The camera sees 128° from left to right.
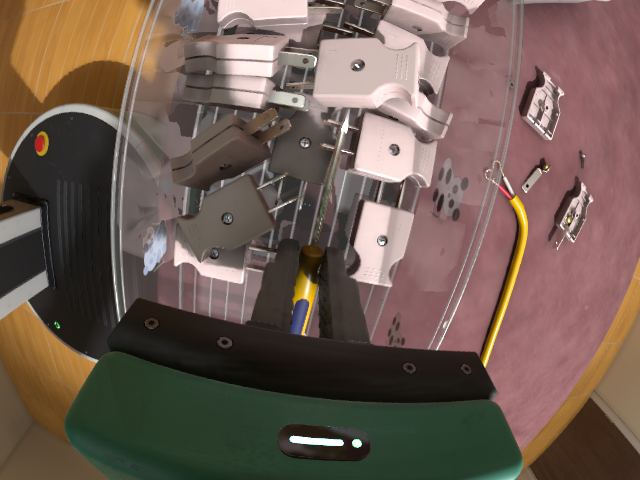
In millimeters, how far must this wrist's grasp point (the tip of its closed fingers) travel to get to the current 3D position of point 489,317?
155

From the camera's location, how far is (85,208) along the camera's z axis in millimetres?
393

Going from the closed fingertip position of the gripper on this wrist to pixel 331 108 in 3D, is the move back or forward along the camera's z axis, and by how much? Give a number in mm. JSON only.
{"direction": "back", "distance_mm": 31}

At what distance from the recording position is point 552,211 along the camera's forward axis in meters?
0.173

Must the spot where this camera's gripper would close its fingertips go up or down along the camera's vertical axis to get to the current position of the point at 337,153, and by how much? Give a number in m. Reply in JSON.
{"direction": "up", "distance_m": 0.051}

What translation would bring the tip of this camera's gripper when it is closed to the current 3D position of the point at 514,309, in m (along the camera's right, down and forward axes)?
(0.169, 0.048, 0.033)

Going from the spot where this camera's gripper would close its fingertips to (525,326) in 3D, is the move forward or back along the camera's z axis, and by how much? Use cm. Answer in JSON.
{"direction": "forward", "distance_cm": 4.0}

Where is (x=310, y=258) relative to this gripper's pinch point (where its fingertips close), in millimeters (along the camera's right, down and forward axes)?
(1, -1, -17)

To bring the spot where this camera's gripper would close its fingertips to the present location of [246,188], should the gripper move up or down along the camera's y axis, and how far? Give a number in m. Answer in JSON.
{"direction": "up", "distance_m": 0.035}

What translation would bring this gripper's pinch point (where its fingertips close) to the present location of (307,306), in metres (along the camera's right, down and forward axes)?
(-0.001, 0.028, -0.004)

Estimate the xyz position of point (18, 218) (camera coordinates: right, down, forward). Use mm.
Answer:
(-541, -39, 309)

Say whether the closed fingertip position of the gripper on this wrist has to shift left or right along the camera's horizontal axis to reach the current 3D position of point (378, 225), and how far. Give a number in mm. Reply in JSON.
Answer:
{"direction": "right", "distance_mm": 38}

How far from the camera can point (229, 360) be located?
0.062 meters

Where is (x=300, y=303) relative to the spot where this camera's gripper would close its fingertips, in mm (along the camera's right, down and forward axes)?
(-5, 25, -6)

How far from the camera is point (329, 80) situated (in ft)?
0.357

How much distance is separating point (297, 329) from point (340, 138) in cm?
11.1

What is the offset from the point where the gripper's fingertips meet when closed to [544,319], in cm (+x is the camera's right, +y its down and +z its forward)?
(21.7, 6.4, 4.0)

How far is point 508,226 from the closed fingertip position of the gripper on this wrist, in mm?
143
